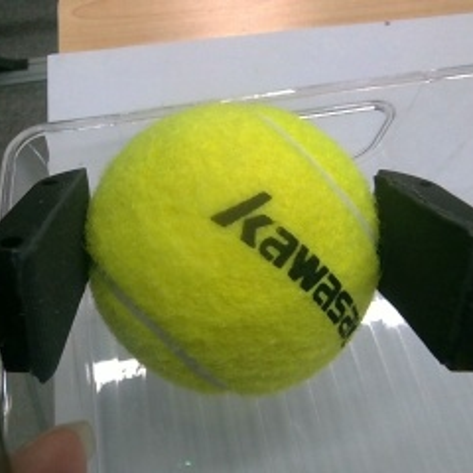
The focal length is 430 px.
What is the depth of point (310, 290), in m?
0.069
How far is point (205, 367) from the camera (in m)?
0.074
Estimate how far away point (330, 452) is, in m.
0.151
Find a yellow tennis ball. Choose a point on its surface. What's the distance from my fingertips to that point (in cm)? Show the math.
Where the fingertips would meet: pixel (221, 218), depth ≈ 10.8 cm
Yellow tennis ball: pixel (233, 245), depth ≈ 6.6 cm
Ahead = object depth − fingertip depth = 6.6 − 10.8 = -4.2 cm
Right of the fingertips ≈ 0.0 cm
Down from the fingertips ≈ 0.6 cm
Straight-line distance = √(ahead² + right² + down²) = √((-4.2)² + 0.0² + 0.6²) = 4.2 cm
